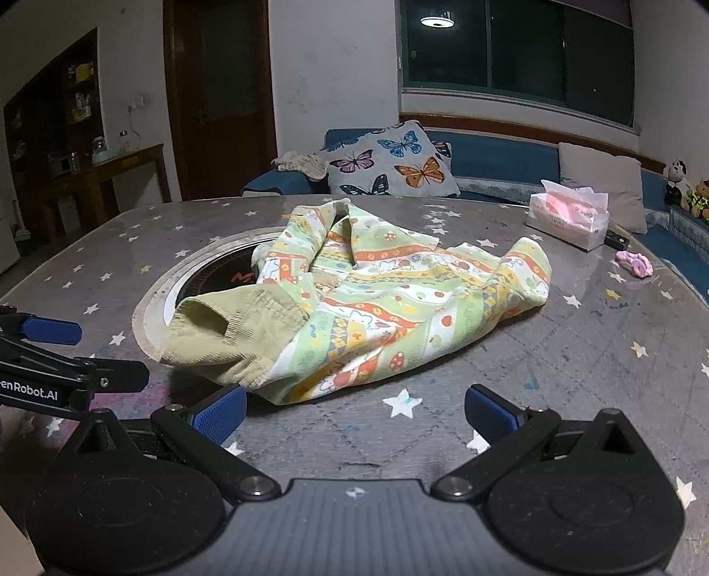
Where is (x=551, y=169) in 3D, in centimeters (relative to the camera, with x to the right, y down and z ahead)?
(114.4, -70.6, 165.6)

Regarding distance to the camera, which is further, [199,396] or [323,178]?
[323,178]

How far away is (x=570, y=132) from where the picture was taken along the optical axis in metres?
2.043

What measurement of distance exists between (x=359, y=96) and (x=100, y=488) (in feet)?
7.132

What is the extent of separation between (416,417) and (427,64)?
2766mm

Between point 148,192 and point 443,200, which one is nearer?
point 443,200

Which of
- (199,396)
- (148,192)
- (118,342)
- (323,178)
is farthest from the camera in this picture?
(148,192)

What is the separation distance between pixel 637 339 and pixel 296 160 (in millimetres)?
1654

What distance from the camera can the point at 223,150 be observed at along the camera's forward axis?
7.402 feet

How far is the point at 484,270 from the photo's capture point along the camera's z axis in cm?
36.3

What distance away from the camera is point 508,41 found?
1.966 m

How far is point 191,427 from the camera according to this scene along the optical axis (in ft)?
0.244

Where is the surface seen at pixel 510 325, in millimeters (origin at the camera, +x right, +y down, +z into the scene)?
(142, 32, 285)

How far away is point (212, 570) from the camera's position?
0.032m

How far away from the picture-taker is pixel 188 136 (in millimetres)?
2190

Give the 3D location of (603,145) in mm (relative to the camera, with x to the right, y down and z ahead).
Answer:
(1896, -1122, 1905)

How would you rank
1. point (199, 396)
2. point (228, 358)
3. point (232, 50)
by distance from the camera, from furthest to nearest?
point (232, 50) > point (199, 396) > point (228, 358)

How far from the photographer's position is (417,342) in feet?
0.765

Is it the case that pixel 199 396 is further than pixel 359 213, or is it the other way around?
pixel 359 213

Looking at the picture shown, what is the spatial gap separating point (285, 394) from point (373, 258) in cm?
21.4

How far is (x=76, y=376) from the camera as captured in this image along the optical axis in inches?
4.59

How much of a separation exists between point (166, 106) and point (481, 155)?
7.396 feet

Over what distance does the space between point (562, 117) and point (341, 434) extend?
281.3cm
